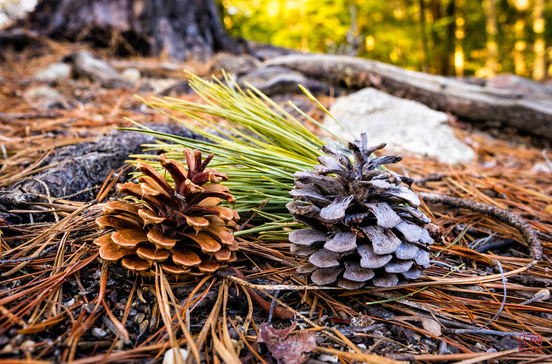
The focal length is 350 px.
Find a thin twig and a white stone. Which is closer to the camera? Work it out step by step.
Thin twig: pixel (494, 214), depth ≈ 18.0 cm
White stone: pixel (397, 126), depth ≈ 32.2 cm
Comparison: 18.0 < 32.2
Answer: thin twig
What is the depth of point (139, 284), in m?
0.13
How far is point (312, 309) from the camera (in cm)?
12.8
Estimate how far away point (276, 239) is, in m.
0.16
